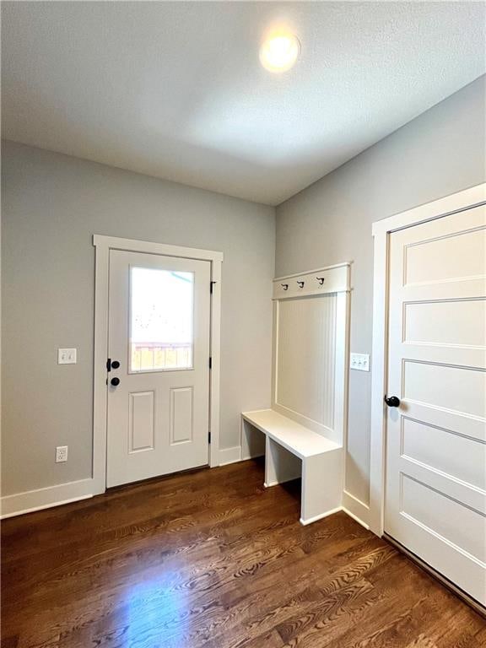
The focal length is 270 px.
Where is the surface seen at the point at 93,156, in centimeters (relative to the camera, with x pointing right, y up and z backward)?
(-117, 131, -215)

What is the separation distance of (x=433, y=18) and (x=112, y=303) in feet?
8.03

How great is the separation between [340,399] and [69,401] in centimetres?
213

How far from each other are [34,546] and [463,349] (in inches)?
109

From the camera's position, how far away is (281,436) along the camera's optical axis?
2.31m

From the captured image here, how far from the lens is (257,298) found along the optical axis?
9.66 feet

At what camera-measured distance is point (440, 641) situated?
4.01ft

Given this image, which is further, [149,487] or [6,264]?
[149,487]

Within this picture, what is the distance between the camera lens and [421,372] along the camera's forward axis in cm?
163

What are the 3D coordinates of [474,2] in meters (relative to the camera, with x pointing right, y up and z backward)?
(0.91, 1.26, -1.07)

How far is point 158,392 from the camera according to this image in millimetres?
2471

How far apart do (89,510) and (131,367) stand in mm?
1084

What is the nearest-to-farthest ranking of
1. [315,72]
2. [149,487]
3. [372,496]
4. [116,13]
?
[116,13] < [315,72] < [372,496] < [149,487]

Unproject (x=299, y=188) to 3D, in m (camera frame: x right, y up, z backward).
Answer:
(0.53, 1.28, -2.60)

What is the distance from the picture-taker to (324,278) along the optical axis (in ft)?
7.61

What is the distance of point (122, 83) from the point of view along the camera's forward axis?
1467 mm

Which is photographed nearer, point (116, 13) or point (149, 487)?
point (116, 13)

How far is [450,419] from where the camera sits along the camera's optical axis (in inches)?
58.1

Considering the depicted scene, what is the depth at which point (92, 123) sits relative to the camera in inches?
69.8

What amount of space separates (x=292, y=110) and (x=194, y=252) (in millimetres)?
1355

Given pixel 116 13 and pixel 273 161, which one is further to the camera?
pixel 273 161

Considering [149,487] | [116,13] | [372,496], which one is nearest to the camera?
[116,13]

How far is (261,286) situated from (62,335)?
1.87 metres
